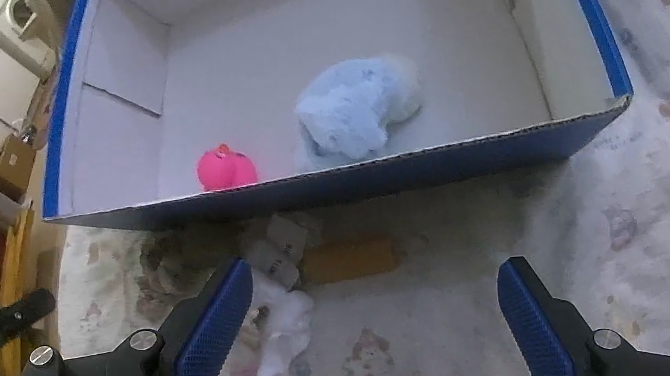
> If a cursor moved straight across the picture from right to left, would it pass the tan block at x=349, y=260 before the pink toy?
yes
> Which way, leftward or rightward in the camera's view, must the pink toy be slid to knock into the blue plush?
rightward
